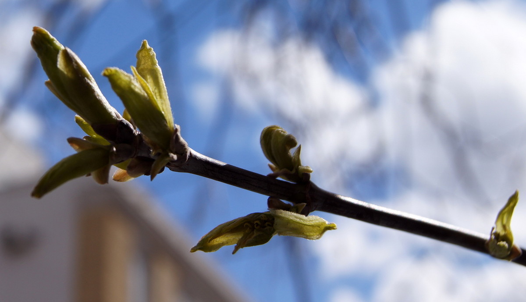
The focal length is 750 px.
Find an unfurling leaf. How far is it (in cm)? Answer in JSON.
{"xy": [263, 229], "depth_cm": 12.3}
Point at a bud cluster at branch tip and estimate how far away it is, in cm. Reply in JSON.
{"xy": [107, 120], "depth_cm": 11.6}
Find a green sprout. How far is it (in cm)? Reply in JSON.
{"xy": [504, 233], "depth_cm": 13.7}
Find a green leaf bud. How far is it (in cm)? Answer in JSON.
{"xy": [72, 80], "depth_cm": 11.5}
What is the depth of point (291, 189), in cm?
12.2
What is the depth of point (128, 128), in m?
0.12
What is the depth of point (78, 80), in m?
0.12
